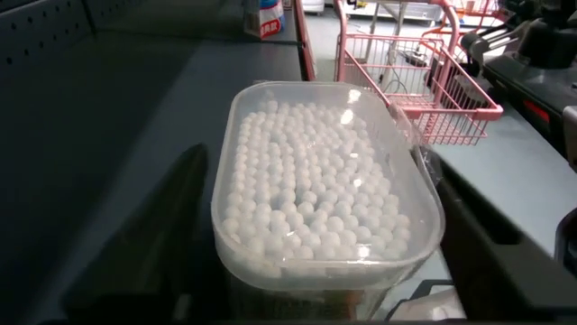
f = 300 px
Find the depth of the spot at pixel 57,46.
1.1 ft, roughly.

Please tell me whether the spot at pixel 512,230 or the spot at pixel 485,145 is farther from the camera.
The spot at pixel 485,145, it's more distant.

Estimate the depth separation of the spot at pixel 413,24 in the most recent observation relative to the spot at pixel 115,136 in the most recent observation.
Something like 10.4 ft.

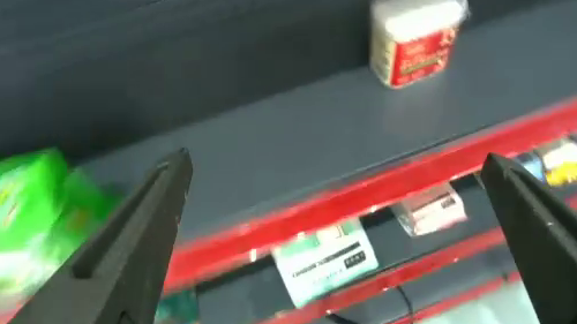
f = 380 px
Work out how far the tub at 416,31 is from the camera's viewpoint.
It's roughly 1.1 ft from the lens.

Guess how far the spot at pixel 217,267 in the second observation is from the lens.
Approximately 1.2 ft.

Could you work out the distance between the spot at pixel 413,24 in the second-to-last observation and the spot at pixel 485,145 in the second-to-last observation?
That's roughly 7.4 ft.

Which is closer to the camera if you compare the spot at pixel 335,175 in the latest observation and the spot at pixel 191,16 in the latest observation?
Closer: the spot at pixel 335,175 in the latest observation

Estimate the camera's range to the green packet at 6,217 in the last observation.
0.9 ft, roughly.

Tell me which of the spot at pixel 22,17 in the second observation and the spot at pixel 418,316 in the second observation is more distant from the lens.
The spot at pixel 418,316 in the second observation lies farther out.

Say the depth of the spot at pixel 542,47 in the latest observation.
1.3 ft.

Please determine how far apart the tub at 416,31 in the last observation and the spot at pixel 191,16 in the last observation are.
~1.0 ft

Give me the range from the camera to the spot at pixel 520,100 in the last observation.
Looks like 1.2 ft.

